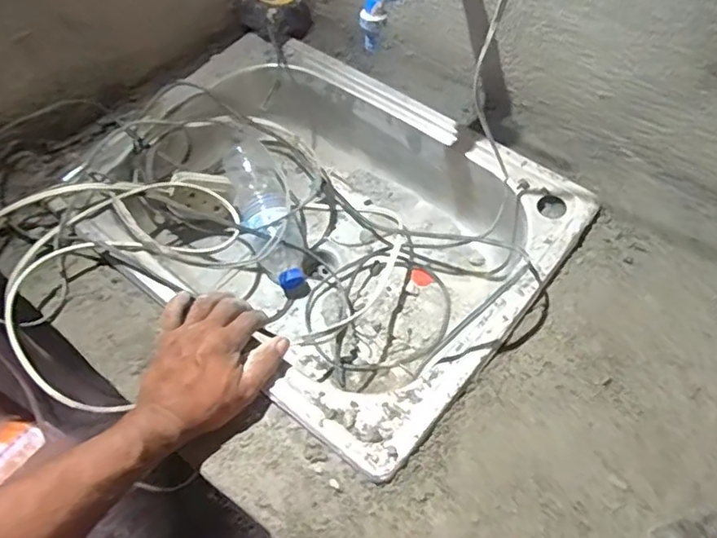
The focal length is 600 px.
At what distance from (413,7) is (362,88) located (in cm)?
11.9

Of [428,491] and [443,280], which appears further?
[443,280]

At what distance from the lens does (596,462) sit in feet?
1.682

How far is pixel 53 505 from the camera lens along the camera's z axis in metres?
0.409

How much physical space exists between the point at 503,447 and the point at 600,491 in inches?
3.30

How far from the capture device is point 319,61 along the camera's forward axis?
80.8 centimetres

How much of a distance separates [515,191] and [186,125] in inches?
17.09

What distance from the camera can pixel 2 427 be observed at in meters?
1.323

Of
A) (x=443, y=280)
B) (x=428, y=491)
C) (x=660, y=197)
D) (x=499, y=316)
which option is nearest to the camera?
(x=428, y=491)

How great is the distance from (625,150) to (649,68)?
0.110 m

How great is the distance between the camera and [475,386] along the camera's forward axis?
1.813ft

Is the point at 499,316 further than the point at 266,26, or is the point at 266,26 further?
the point at 266,26

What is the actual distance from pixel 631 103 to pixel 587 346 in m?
0.262

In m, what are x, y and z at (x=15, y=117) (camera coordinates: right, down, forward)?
(-0.398, -0.176, 0.700)

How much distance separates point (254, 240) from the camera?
0.765 metres

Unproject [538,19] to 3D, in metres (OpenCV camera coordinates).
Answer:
(0.189, -0.261, 0.631)

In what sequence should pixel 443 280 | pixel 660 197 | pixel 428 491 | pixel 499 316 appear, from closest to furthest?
pixel 428 491 < pixel 499 316 < pixel 660 197 < pixel 443 280

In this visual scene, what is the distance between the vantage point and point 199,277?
2.586 feet

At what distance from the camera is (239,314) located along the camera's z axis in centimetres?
58.6

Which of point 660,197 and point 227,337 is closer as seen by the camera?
point 227,337

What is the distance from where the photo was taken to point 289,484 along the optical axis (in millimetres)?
516

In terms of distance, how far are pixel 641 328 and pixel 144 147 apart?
609mm

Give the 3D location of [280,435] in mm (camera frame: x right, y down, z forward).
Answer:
(-70, 150, 544)
